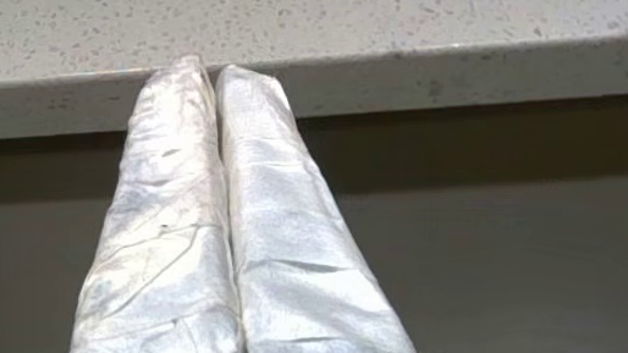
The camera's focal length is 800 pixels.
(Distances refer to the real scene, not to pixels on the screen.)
Calculate the distance from the spot at pixel (80, 221) to the spot at pixel (615, 1). Tell me briefly.
Just about 0.282 m.
Calculate the distance from the spot at pixel (450, 88) to the spot at pixel (6, 343). Tell me briefly.
Just about 0.374 m.
Calculate the distance from the spot at pixel (98, 1) to the spot at pixel (621, 183). Tell me briefly.
Just about 0.297 m.
From this vantage point, how far off is the spot at pixel (98, 1)? Tell me briefly.
Around 0.359 m.
The spot at pixel (621, 183) closer than the spot at pixel (6, 343)?
Yes.
How far into the scene is the spot at pixel (450, 88), counting from the camera? Tell me briefly.
It's 0.369 m away.
Camera-to-spot at pixel (615, 1) range? Tell me briefly.
It's 0.372 m away.
What's the depth of the spot at pixel (80, 221) in this frame? Tell me briefly.
I'd say 0.433 m.
